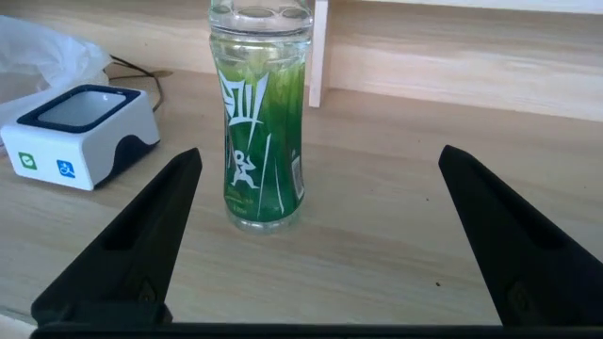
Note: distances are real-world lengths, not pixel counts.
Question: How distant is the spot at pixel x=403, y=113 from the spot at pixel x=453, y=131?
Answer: Somewhere around 2.9 inches.

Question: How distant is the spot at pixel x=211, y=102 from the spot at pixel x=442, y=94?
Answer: Somewhere around 14.6 inches.

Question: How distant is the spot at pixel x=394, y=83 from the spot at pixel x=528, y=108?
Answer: Somewhere around 8.2 inches.

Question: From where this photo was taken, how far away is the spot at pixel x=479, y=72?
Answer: Looks like 18.6 inches.

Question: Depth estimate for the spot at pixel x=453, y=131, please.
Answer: Somewhere near 16.4 inches.

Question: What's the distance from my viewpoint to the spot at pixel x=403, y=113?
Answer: Estimated at 18.0 inches.

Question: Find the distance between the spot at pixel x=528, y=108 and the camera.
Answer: The spot at pixel x=528, y=108 sits about 18.9 inches away.

